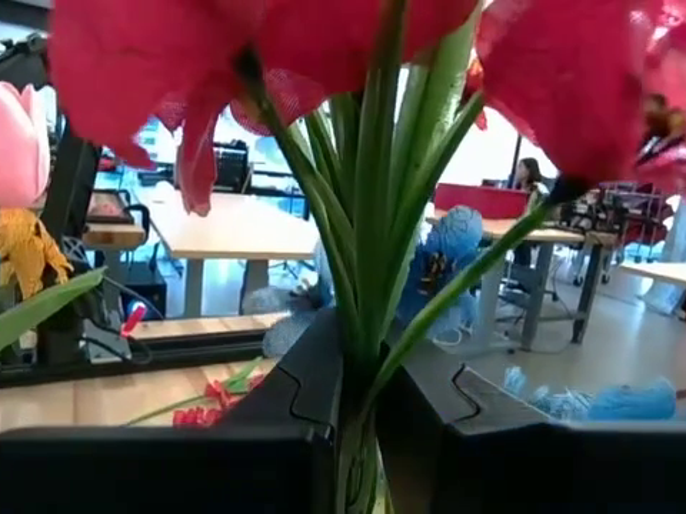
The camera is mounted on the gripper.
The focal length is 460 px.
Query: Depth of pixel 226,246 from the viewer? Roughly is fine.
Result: 148 cm
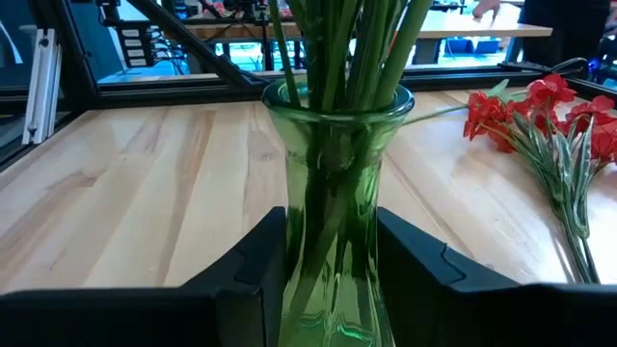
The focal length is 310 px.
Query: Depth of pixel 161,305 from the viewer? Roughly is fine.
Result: 3 cm
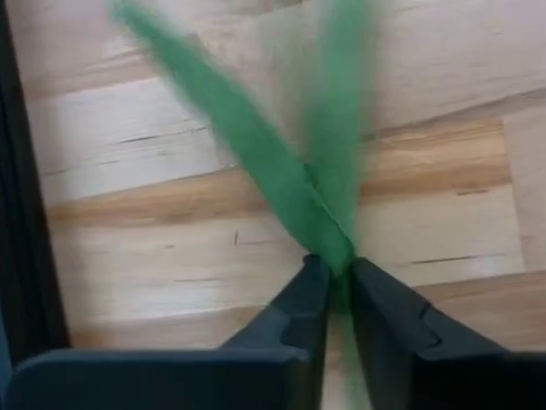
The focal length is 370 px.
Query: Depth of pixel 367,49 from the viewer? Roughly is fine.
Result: 10 cm
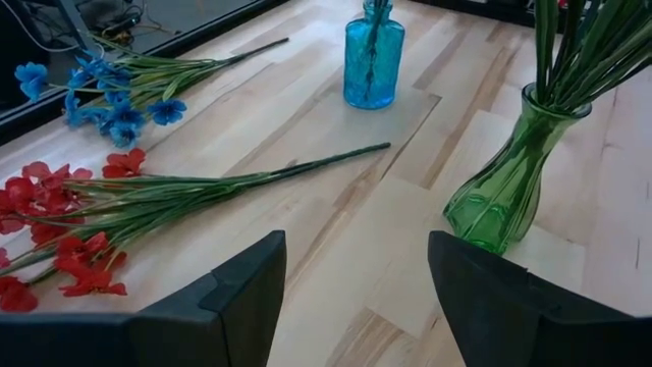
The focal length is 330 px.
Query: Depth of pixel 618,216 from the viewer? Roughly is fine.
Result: 28 cm
